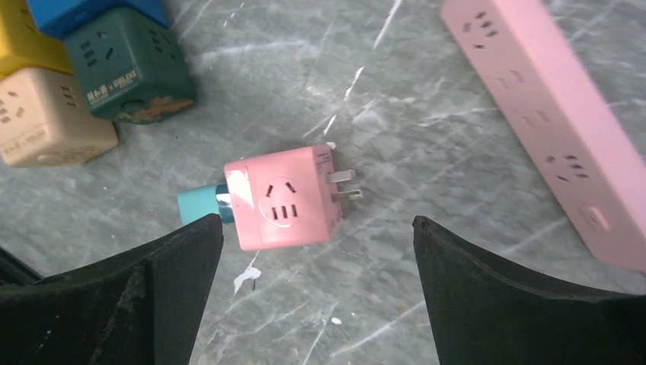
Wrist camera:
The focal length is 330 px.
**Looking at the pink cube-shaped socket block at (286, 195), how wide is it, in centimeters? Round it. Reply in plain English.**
The breadth of the pink cube-shaped socket block at (286, 195) is about 7 centimeters.

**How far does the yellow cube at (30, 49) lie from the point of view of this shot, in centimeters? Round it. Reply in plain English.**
The yellow cube at (30, 49) sits 23 centimeters from the camera.

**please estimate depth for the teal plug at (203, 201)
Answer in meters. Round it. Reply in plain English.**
Looking through the camera, the teal plug at (203, 201) is about 0.22 meters away.

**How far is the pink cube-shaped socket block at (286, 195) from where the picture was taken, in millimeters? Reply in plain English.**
The range from the camera to the pink cube-shaped socket block at (286, 195) is 201 millimeters.

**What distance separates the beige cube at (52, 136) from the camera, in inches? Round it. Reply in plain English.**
The range from the camera to the beige cube at (52, 136) is 9 inches.

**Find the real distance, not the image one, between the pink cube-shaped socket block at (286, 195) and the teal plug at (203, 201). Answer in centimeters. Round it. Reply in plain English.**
The distance from the pink cube-shaped socket block at (286, 195) to the teal plug at (203, 201) is 6 centimeters.

